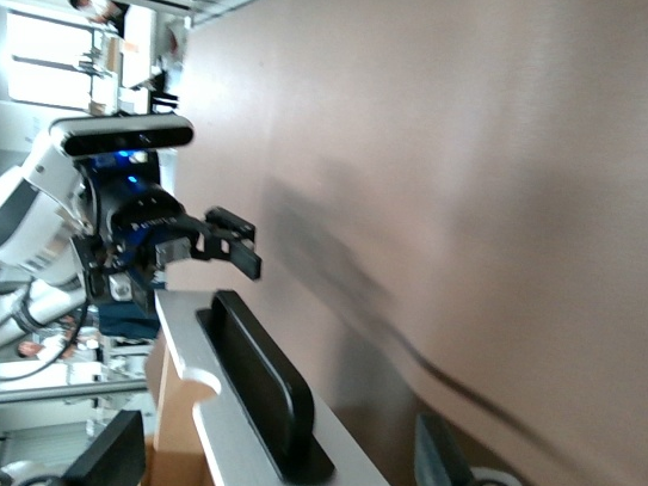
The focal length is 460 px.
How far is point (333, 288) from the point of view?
0.502 meters

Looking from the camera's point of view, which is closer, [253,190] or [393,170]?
[393,170]

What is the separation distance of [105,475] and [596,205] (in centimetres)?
25.3

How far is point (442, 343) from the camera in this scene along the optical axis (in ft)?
1.139

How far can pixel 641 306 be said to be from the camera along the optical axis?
0.736 feet

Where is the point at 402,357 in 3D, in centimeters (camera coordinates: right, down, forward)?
(6.7, 9.7, 39.0)

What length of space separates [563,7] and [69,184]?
421 millimetres

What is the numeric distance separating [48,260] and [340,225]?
0.350 m

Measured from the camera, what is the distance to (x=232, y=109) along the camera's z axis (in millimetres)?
861

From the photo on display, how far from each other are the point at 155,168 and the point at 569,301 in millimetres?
356

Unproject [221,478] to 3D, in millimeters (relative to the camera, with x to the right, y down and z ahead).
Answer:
(-44, 101, 193)

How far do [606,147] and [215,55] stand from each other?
900 millimetres

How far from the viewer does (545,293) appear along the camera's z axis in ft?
0.890

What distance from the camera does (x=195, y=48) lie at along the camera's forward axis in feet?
3.847

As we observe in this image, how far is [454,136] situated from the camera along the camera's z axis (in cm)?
34.4

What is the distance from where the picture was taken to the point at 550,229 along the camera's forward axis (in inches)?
10.62

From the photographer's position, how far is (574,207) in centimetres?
25.8

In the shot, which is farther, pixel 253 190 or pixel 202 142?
pixel 202 142

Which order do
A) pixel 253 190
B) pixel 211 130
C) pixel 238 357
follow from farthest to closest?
pixel 211 130
pixel 253 190
pixel 238 357

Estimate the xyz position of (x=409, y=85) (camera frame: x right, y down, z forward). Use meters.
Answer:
(0.072, -0.132, 0.392)

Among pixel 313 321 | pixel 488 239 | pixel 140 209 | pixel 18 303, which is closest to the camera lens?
pixel 488 239

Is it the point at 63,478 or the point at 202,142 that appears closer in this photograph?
the point at 63,478

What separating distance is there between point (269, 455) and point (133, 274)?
23.7 cm
